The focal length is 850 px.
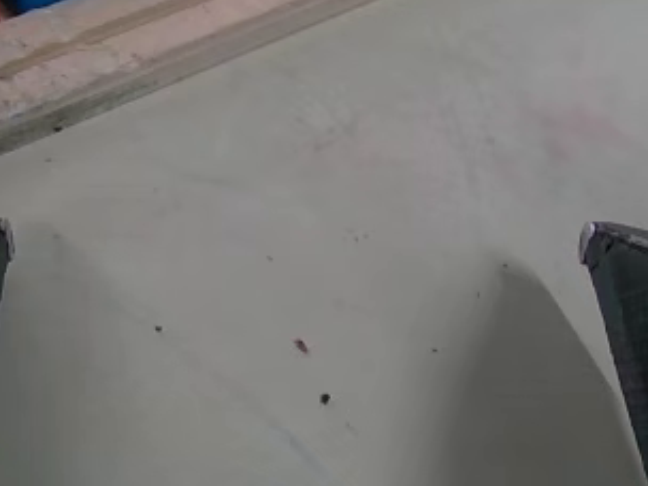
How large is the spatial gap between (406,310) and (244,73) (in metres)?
0.048

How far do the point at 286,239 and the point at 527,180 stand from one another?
0.039 metres

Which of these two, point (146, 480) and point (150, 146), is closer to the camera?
point (146, 480)

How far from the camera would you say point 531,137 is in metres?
0.134

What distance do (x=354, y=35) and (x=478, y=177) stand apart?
35 mm

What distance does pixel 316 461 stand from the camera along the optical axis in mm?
96

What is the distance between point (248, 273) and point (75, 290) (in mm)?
22

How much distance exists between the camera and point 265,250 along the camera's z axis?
0.367 feet

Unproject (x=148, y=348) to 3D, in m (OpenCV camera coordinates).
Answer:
(-0.021, 0.013, 0.100)

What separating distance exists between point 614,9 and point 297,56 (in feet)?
0.206

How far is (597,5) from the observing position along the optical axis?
159 mm

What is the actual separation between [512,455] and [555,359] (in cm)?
1.5

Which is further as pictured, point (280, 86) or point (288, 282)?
point (280, 86)

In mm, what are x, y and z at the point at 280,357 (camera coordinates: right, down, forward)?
(-5, 14, 103)

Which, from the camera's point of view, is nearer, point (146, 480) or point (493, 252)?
point (146, 480)

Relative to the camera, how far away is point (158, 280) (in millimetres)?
106

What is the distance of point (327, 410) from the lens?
0.100 m

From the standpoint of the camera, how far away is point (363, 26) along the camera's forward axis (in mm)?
145

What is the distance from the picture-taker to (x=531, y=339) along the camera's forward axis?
0.111 meters

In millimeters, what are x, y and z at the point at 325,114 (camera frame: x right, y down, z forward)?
(0, -20, 130)

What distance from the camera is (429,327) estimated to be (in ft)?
0.359
